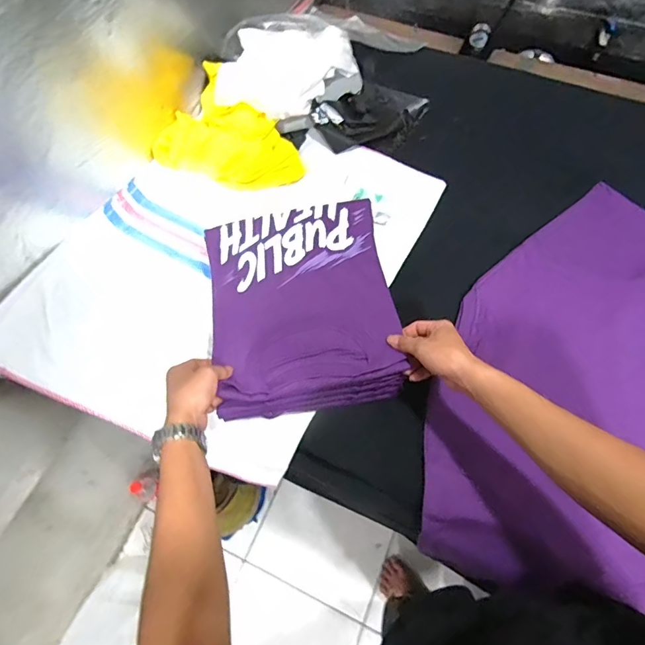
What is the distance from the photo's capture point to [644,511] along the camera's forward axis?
0.401 metres

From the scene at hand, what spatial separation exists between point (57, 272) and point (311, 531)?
1.026m

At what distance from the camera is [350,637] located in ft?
3.964

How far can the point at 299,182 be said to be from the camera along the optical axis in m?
0.900

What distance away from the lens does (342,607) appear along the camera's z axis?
4.083 feet

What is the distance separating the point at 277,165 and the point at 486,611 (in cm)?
82.9

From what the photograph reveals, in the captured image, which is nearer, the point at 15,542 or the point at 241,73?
the point at 241,73

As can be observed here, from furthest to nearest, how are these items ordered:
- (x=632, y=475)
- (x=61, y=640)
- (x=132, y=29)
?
1. (x=61, y=640)
2. (x=132, y=29)
3. (x=632, y=475)

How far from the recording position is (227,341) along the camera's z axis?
644mm

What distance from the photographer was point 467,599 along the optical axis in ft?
1.878

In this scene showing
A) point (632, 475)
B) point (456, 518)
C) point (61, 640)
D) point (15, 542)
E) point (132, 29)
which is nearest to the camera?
point (632, 475)

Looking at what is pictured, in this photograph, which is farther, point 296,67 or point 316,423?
point 296,67

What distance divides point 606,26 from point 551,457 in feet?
4.210

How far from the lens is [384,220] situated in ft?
2.749

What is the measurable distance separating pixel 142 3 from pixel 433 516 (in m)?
0.983

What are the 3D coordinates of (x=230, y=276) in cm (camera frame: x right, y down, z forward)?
(-14.9, -7.4, 70.2)

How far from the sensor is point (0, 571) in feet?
2.998

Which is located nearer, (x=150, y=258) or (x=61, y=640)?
(x=150, y=258)

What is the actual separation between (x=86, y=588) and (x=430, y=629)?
3.460ft

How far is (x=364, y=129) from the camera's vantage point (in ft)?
2.930

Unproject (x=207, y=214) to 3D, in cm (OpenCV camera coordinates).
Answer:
(-23.0, -21.6, 86.4)

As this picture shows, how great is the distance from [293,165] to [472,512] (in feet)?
2.336

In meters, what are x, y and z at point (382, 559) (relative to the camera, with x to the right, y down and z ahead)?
(0.179, 0.704, 1.284)
